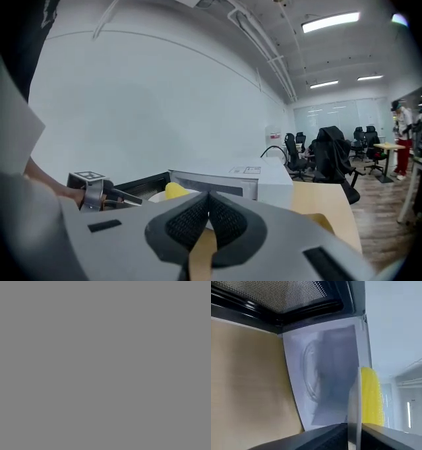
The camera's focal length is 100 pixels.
Query: Depth check: which is nearer the camera, the corn at [370, 397] or the surface at [276, 394]? Tell me briefly.
Result: The corn at [370, 397], by the look of it.
Query: Check whether the surface at [414, 311] lies at a greater depth than the surface at [402, 414].
Result: no
Query: What's the depth to the surface at [377, 314]? Tell me briefly.
Result: 55.0 cm.
Query: What is the distance between the camera and the surface at [372, 403]? Tell me briefly.
Result: Roughly 11.2 cm from the viewpoint.
Query: The surface at [397, 381] is how far from the camera? Tell me briefly.
Result: Maybe 390.3 cm.
Query: Can you tell how far the surface at [411, 369] is from the camera? Answer in a sentence.
Result: The camera is 211.7 cm from the surface at [411, 369].
Query: Report the point-to-point distance between the surface at [411, 369] and the corn at [370, 397]. Tell me briefly.
Result: About 319.9 cm.
Query: The surface at [397, 381] from the surface at [372, 403], distance? Answer in a sentence.
Result: I'd say 534.6 cm.
